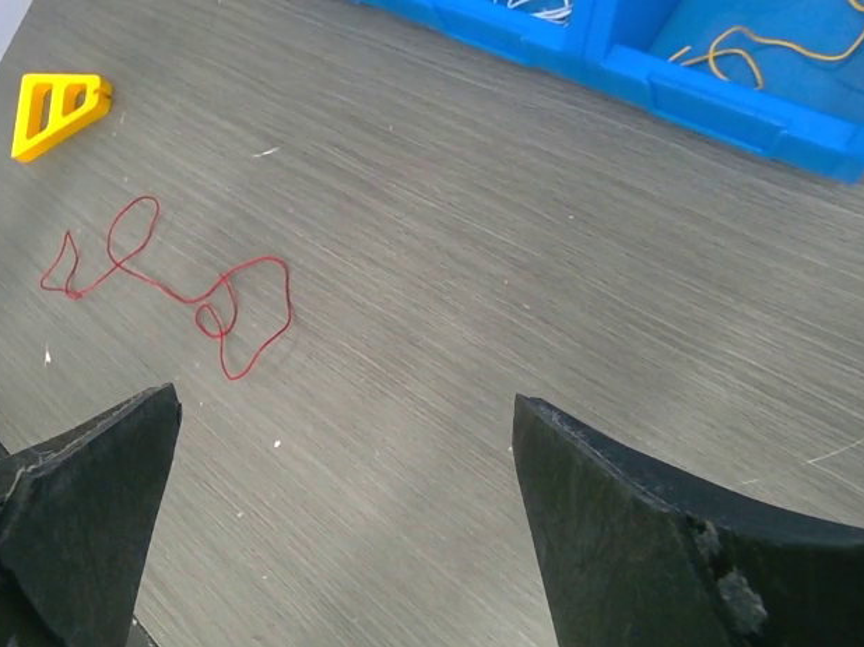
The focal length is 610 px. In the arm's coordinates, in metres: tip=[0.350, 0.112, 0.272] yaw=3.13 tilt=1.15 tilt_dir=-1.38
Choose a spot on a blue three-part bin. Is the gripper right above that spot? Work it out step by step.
Blue three-part bin: pixel (822, 118)
Where the gripper would land: (521, 449)
Offset right in the image ≈ 0.164 m
Offset up in the image ≈ 0.152 m
Image right, in the arm's axes = (cos(yaw), sin(yaw)) = (cos(3.13), sin(3.13)) = (-1.000, 0.012)
Image up, in the arm's axes = (-sin(yaw), cos(yaw)) = (-0.012, -1.000)
Move = offset right * image right + offset up * image up = 0.164 * (-1.000, 0.012) + 0.152 * (-0.012, -1.000) = (-0.166, -0.150) m
New position = tip + move = (0.350, 0.112) + (-0.166, -0.150) = (0.184, -0.038) m
Distance to move = sqrt((-0.166)^2 + (-0.150)^2) = 0.224 m
Lined up (within 0.02 m)? 0.224 >= 0.02, so no
